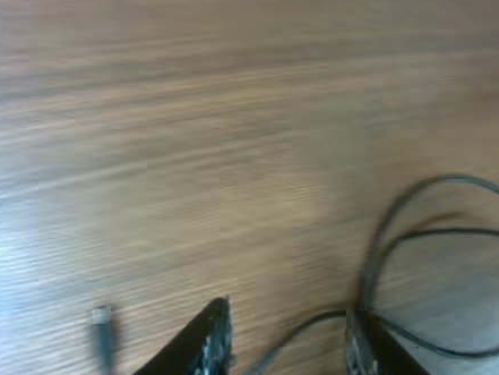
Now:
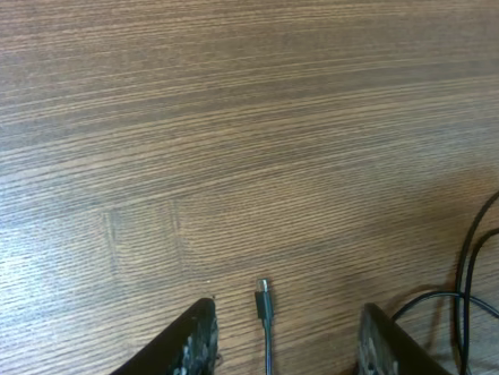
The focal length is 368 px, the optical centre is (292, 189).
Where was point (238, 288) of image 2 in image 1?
[67, 320]
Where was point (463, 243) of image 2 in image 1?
[366, 253]
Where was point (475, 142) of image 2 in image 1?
[384, 132]
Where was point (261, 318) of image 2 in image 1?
[97, 357]
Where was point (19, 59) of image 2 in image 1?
out of view
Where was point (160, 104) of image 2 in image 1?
out of view
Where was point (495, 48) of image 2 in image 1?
[409, 24]
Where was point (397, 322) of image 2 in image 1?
[282, 349]
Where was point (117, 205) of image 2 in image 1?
out of view
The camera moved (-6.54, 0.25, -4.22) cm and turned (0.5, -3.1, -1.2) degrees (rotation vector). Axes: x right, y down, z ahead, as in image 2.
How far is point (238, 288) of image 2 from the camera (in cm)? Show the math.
In image 1: (67, 320)
Lens distortion: small
Corrected for the turn = (67, 320) rotated by (-0.5, 3.1, 1.2) degrees = (90, 315)
Disparity in x = 90 - 238 = -148 px
Pixels from centre = 90 - 292 = -202 px
Depth = (focal length * move right - pixels from centre * move ahead) / disparity = (368 * (-6.54) - (-202) * (-4.22)) / (-148) = (-2406.72 - 852.44) / (-148) = -3259.16 / (-148) = 22.0 cm
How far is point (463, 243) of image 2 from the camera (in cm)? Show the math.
In image 1: (366, 253)
Lens distortion: small
Corrected for the turn = (366, 253) rotated by (-0.5, 3.1, 1.2) degrees = (386, 259)
Disparity in x = 386 - 463 = -77 px
Pixels from centre = 386 - 292 = 94 px
Depth = (focal length * move right - pixels from centre * move ahead) / disparity = (368 * (-6.54) - 94 * (-4.22)) / (-77) = (-2406.72 - (-396.68)) / (-77) = -2010.04 / (-77) = 26.1 cm
